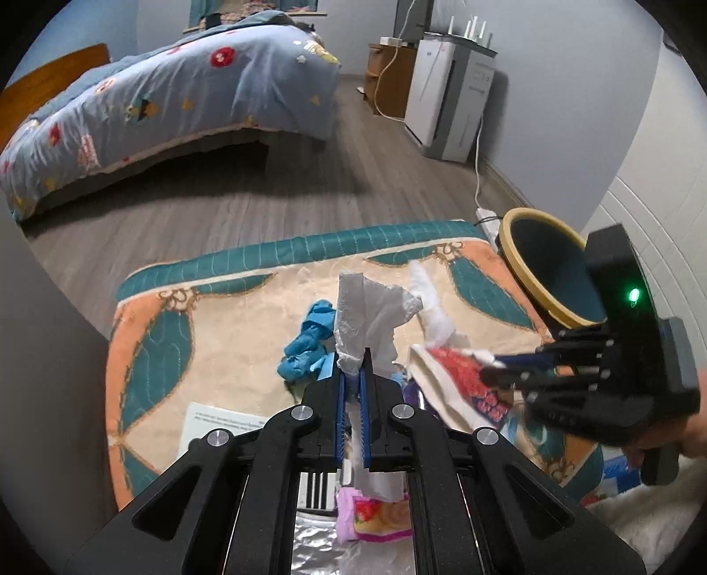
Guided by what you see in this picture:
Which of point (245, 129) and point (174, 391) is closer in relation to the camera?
point (174, 391)

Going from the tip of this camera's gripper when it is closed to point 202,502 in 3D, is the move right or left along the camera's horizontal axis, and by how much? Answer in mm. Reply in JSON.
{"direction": "left", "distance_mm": 33}

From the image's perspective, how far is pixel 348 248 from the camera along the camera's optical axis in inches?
12.27

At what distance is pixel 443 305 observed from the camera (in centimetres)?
28.8

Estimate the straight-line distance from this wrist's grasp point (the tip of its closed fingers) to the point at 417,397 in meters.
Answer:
0.093

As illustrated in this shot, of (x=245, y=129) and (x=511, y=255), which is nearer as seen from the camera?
(x=511, y=255)

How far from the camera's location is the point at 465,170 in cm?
106.3

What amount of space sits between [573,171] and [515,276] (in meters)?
0.655

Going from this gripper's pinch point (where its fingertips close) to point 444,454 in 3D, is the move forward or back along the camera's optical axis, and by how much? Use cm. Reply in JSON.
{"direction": "back", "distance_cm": 7.3}

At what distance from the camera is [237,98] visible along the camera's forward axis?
57.7 centimetres

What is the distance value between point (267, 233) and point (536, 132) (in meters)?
0.992

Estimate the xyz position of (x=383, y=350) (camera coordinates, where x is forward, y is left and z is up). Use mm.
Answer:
(124, -14, -27)

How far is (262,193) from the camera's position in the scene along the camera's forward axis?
77.9 centimetres

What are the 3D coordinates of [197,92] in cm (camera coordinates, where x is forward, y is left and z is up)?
(54.1, 46.4, 59.2)

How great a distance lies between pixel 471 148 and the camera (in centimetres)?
109.6

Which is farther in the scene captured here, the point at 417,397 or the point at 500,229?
the point at 500,229

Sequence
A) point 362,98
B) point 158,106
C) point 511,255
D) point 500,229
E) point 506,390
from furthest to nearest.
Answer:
point 362,98 > point 158,106 > point 500,229 > point 511,255 > point 506,390

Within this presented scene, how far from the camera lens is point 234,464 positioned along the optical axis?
0.192ft

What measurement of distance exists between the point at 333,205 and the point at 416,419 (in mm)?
761

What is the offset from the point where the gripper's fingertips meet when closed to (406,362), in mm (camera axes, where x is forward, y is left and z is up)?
(116, -49, -32)

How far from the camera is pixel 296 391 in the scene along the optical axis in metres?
0.222

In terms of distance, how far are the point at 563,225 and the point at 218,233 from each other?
31.72 inches

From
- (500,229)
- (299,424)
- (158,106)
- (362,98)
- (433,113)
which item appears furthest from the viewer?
(362,98)

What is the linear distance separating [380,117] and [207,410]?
1.741 metres

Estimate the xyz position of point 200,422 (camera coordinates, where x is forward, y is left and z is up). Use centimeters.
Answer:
(17.1, 12.1, -10.2)

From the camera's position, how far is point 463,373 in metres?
0.197

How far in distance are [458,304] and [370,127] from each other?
4.367 ft
